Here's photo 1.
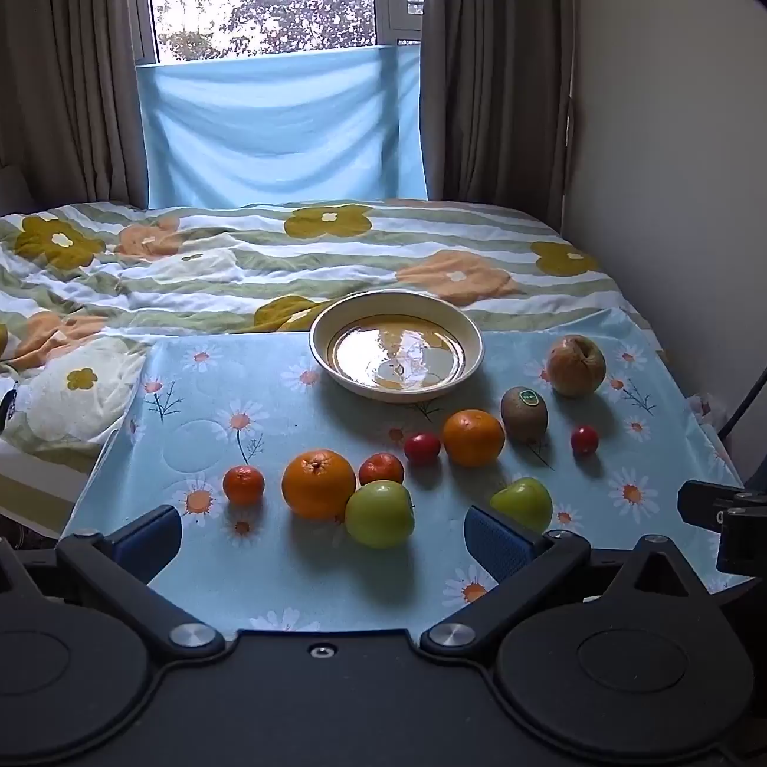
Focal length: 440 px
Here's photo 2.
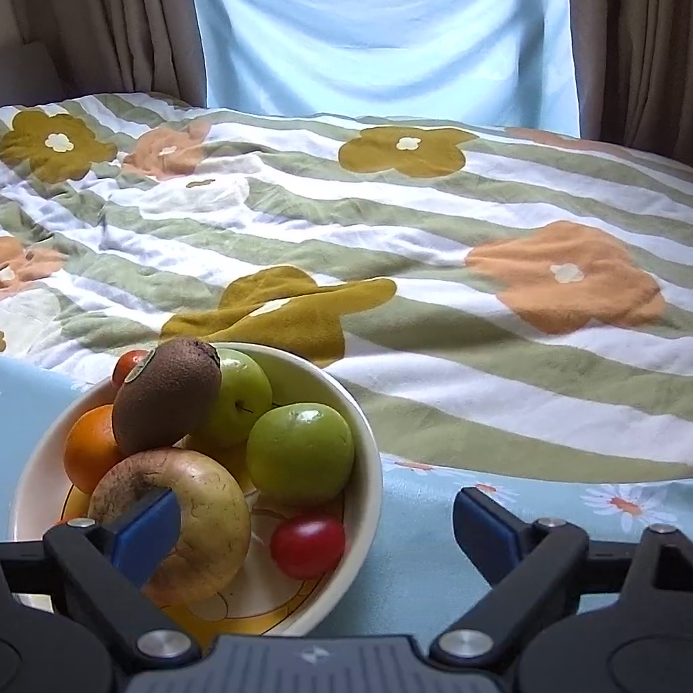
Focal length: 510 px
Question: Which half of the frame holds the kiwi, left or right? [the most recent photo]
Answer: left

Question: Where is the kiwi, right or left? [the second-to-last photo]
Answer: right

